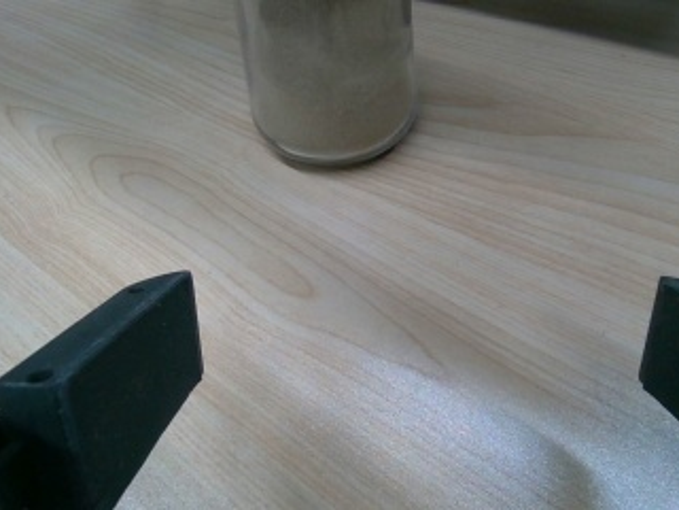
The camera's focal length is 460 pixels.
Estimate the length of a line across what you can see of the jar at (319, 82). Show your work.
Physical span ≈ 5.3 cm
Opposite edges: (249, 82), (414, 82)
Apparent span = 414 − 249 = 165 px
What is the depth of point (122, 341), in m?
0.06
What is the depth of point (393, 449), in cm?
9.3
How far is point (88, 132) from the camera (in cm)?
17.3
